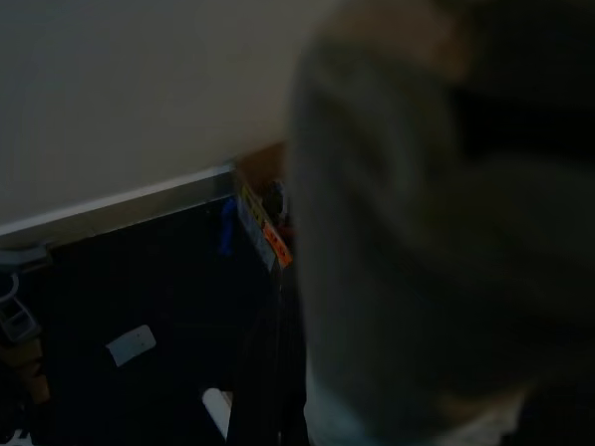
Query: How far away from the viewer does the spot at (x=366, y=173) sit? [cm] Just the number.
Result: 7.5
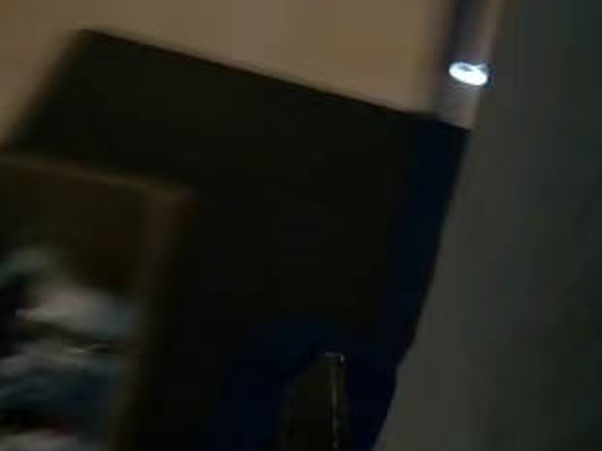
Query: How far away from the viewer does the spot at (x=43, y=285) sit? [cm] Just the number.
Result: 65.2
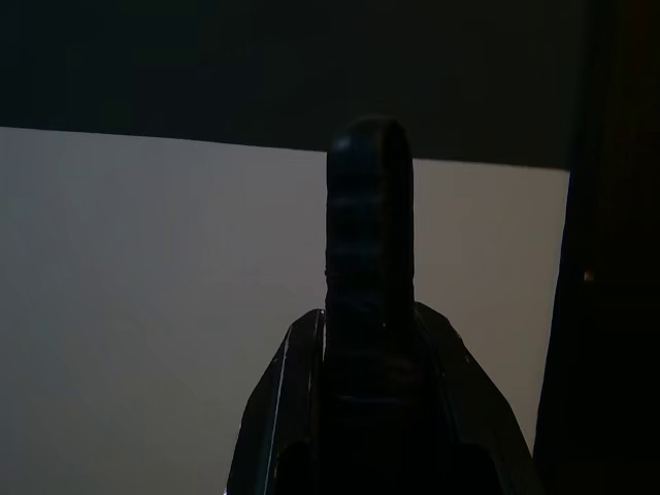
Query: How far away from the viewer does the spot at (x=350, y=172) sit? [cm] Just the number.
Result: 7.6
